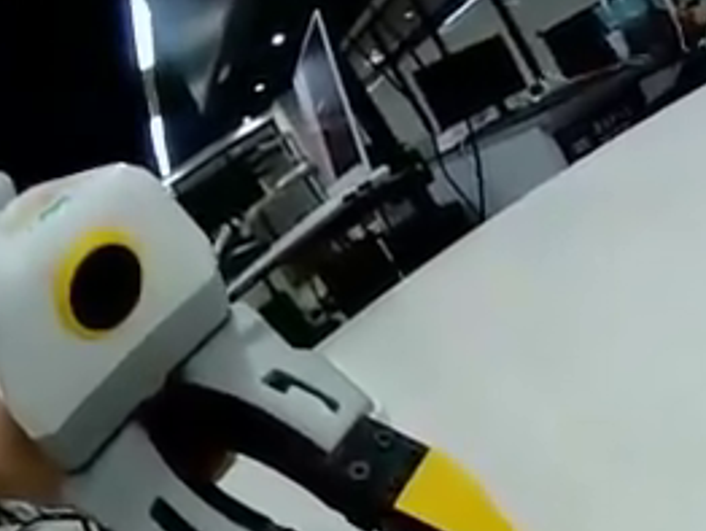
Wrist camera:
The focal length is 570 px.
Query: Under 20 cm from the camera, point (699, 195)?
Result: no
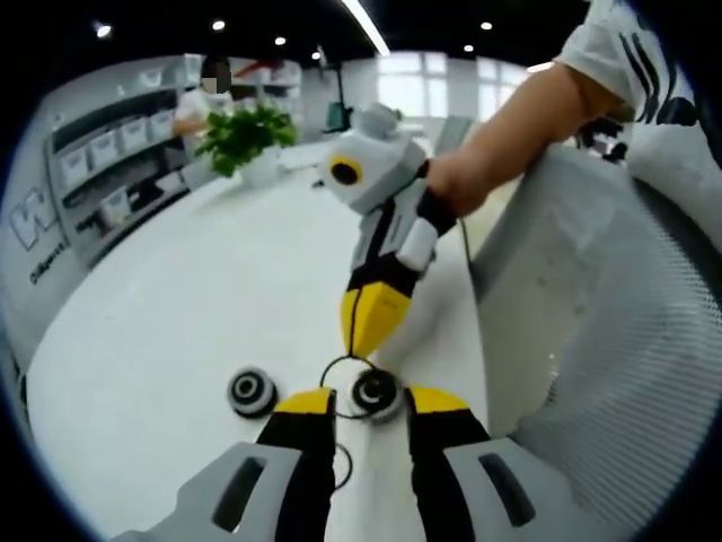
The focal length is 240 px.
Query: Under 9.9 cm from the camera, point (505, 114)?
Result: no
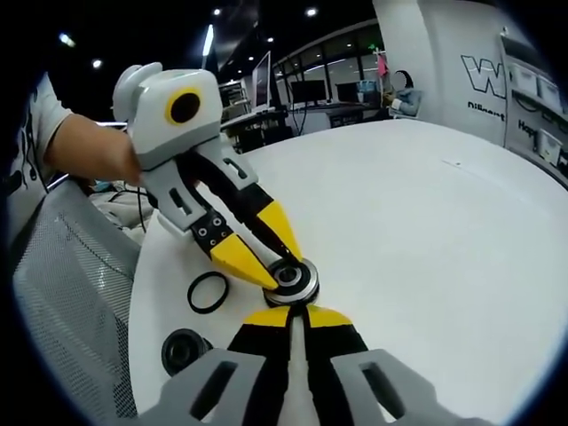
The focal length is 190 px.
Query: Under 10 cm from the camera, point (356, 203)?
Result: no
